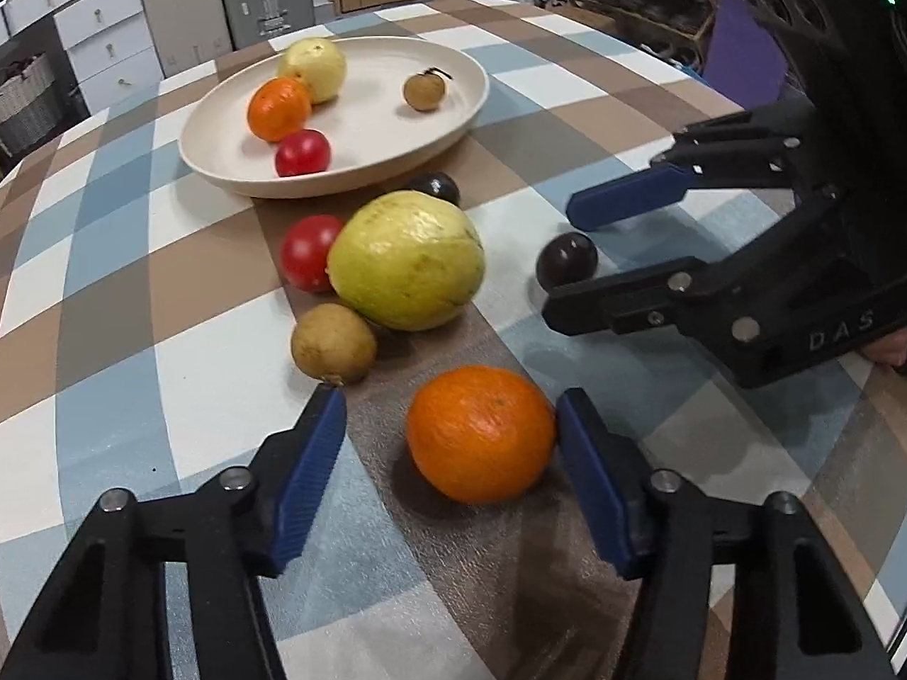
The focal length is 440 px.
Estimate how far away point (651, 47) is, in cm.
148.6
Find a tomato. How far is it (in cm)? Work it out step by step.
Pixel: (309, 241)
Edge pixels: (301, 289), (316, 215)
Apparent size = sqrt((316 - 301)^2 + (289 - 215)^2) = 76 px
Real size ≈ 3.3 cm
Depth = focal length * real size / apparent size = 440 * 3.3 / 76 = 19.1 cm
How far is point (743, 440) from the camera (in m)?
0.140
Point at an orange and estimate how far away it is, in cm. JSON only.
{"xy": [478, 426], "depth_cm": 11.2}
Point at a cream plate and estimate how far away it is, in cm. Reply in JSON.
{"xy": [380, 138], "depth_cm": 27.5}
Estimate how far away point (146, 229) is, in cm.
23.0
